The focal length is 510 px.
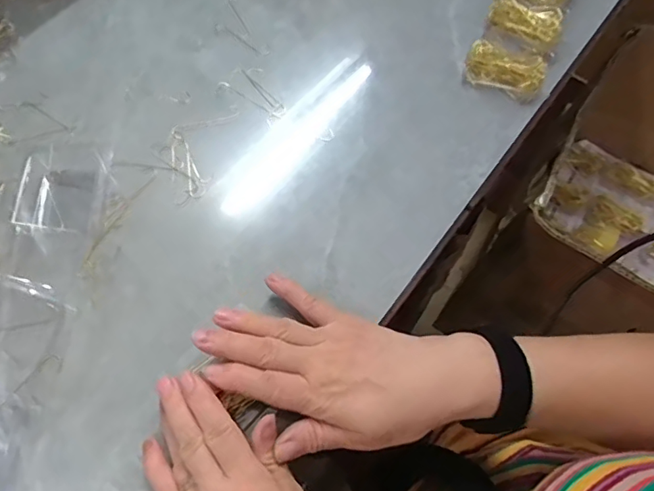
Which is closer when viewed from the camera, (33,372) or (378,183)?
(33,372)

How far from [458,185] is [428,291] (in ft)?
0.849

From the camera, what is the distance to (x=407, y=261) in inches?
16.27

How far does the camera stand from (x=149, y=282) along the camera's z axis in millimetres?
397

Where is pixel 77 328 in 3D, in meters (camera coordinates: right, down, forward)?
(-0.188, 0.063, 0.382)

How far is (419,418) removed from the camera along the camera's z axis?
1.073 feet

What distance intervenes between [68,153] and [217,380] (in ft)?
0.815

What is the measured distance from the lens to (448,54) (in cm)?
51.3

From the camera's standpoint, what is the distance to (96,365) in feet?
1.217

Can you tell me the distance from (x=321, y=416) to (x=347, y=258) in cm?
13.0

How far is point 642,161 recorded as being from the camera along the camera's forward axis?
0.817 m

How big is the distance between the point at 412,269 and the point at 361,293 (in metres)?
0.046

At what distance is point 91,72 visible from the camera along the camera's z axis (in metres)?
0.488

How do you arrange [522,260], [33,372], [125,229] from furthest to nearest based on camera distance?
[522,260] > [125,229] > [33,372]

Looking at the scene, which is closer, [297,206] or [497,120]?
[297,206]

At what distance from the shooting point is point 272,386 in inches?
13.07

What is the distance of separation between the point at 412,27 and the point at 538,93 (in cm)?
15.2

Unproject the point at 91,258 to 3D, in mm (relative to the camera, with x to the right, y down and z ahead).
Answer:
(-188, 11, 404)

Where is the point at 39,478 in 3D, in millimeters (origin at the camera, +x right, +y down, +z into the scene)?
(-190, 154, 339)

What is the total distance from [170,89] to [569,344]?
1.325ft

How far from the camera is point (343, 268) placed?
1.342 ft

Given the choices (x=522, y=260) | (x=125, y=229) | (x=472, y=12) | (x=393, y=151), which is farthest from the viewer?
(x=522, y=260)
